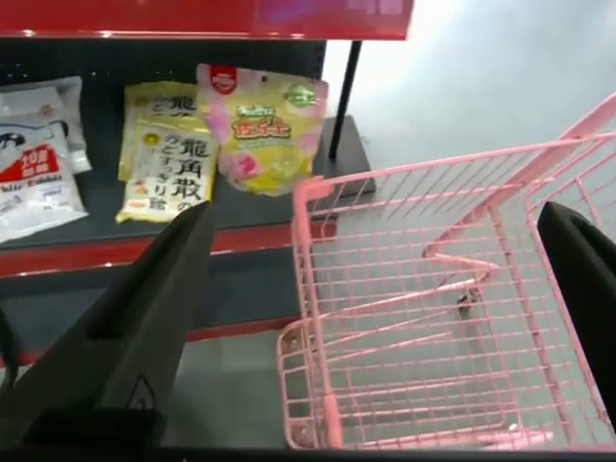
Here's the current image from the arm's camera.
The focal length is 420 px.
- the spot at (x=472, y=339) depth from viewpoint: 108 centimeters.
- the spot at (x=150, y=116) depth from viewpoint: 71 centimeters.
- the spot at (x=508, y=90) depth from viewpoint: 166 centimeters.
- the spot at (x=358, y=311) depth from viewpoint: 106 centimeters.
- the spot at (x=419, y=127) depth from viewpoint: 153 centimeters.
